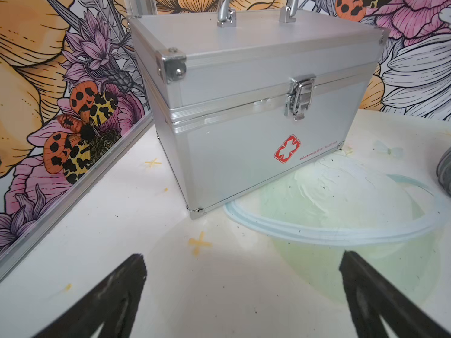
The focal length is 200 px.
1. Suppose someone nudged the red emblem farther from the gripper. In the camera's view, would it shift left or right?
Right.
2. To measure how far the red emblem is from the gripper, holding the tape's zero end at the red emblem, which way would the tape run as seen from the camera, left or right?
Left.
